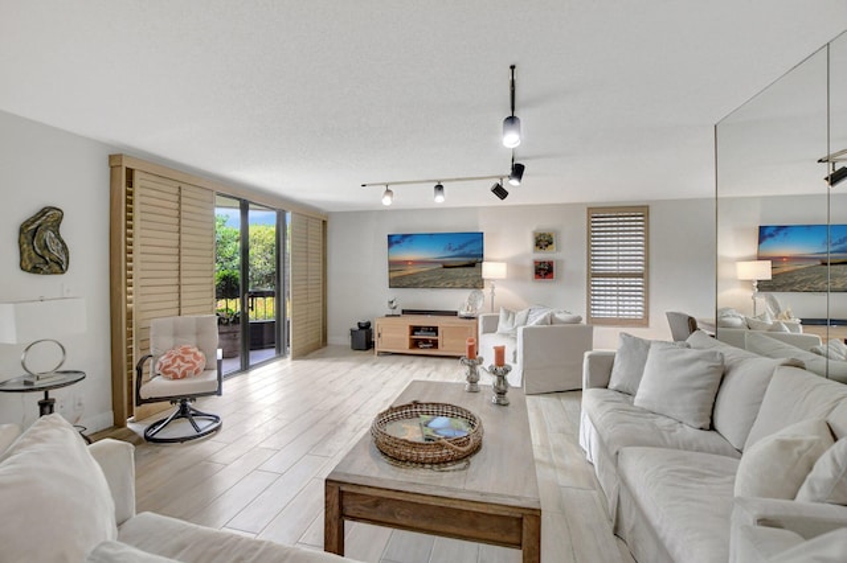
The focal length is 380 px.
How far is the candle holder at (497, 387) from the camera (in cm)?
218.2
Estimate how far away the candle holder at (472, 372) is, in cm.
240.6
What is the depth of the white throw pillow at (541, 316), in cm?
455.1
